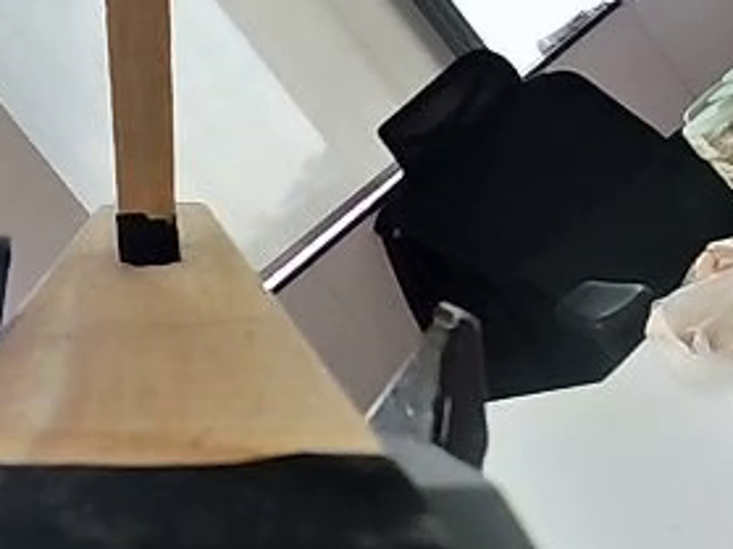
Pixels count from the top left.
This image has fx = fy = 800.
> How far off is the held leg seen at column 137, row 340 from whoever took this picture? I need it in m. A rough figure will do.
0.09 meters
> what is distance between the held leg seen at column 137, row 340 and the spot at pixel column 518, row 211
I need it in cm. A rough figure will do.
139 centimeters
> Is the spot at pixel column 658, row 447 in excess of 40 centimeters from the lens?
yes
